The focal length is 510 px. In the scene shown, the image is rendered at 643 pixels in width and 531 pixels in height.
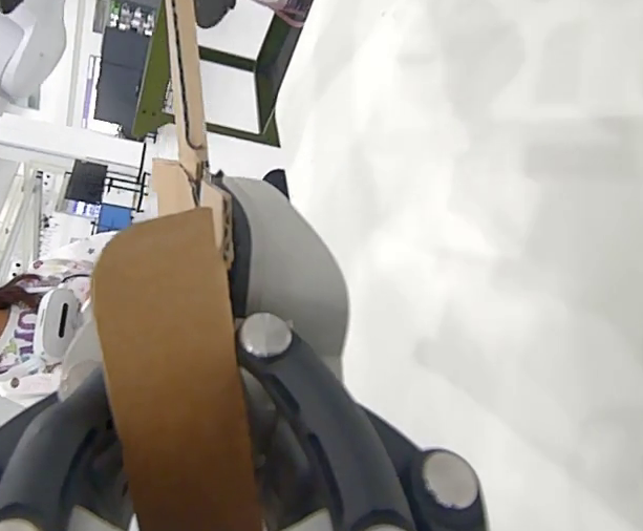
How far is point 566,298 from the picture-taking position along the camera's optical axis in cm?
24.7

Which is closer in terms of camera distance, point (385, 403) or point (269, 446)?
point (269, 446)

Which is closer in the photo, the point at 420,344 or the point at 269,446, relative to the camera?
the point at 269,446

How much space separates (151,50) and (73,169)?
4893 millimetres

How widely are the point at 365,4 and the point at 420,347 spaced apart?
31.9cm

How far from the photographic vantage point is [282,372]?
84mm

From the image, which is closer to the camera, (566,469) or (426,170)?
(566,469)

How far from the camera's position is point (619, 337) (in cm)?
22.1

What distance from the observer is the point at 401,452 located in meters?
0.083

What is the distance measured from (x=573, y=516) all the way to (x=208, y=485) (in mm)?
205

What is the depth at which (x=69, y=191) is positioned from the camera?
5142 mm

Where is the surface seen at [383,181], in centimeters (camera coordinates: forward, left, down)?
(41.1, -4.9, -7.0)

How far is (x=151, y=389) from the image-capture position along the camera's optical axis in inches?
3.16

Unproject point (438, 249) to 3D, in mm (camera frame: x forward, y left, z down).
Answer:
(338, -74, -13)

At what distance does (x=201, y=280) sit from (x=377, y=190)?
0.349 meters

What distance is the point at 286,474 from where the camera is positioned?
85 mm

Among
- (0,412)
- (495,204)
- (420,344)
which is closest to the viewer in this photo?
(495,204)

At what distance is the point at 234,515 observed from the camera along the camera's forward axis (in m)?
0.088

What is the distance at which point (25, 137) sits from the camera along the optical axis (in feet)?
15.967

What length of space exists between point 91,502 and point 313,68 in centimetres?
57.6

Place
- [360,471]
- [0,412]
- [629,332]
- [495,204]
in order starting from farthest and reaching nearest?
[0,412] → [495,204] → [629,332] → [360,471]

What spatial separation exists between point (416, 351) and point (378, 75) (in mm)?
233

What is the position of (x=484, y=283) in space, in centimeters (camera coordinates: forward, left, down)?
(29.8, -8.9, 0.8)
